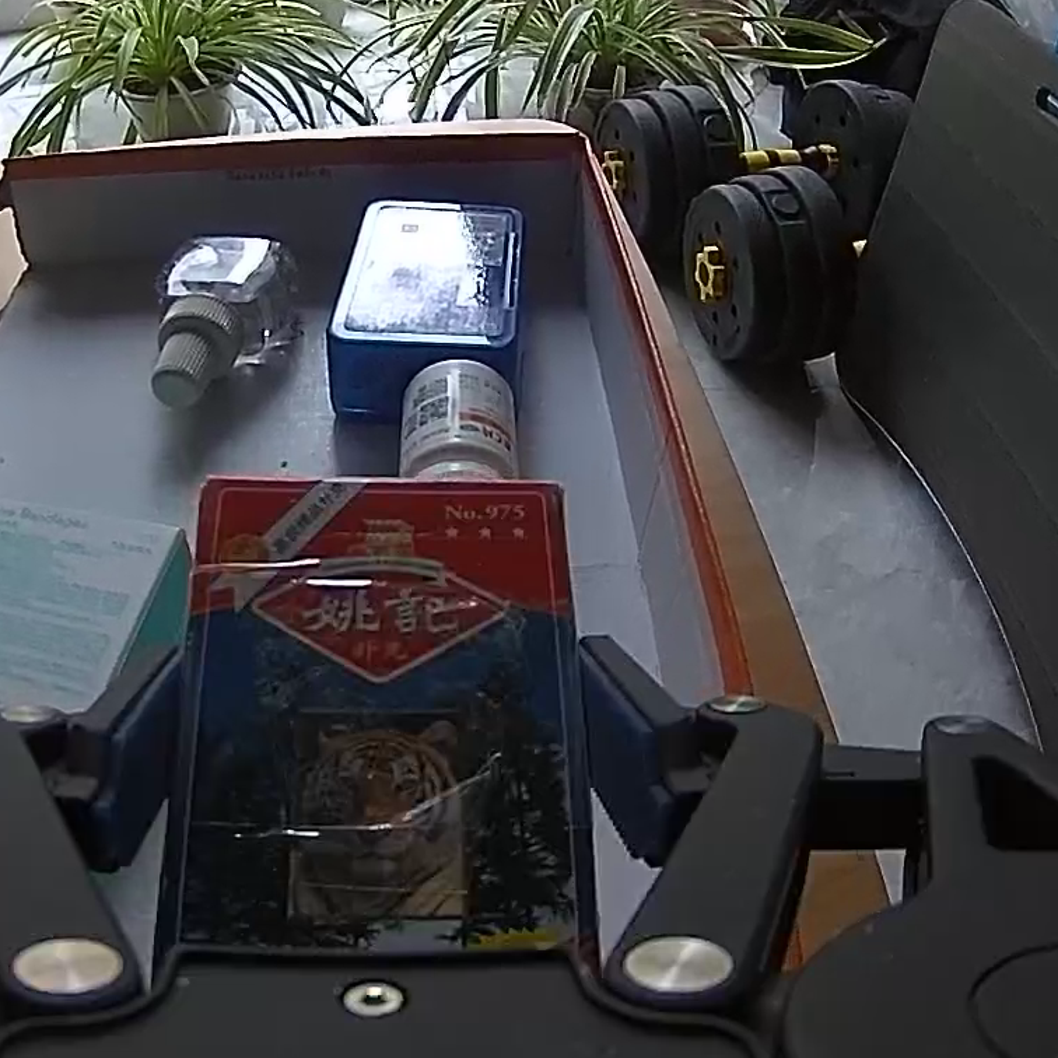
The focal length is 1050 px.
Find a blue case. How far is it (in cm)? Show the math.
Position in the image: (433, 283)
Edge pixels: (334, 309), (518, 314)
Size in the image = √((518 - 334)² + (314 - 309)²) = 184 px
Real size ≈ 5.6 cm
Depth = focal length · real size / size in the image = 1050 · 5.6 / 184 = 32.0 cm
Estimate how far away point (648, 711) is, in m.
0.10
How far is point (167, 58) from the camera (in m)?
1.18
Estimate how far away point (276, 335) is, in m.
0.35
